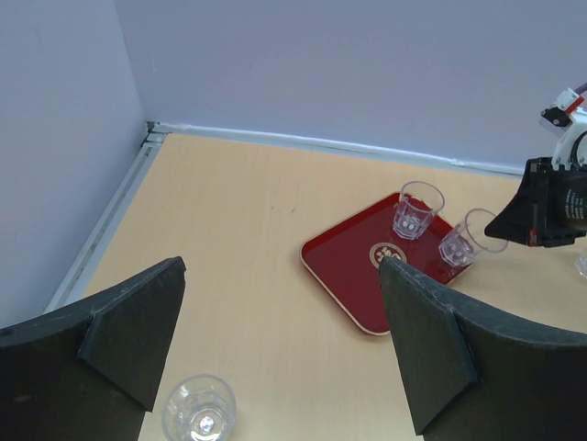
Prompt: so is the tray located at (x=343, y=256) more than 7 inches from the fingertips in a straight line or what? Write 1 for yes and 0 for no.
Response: 1

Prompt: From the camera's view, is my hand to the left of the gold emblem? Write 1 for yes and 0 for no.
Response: 1

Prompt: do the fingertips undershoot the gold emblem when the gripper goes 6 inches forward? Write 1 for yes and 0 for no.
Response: 1

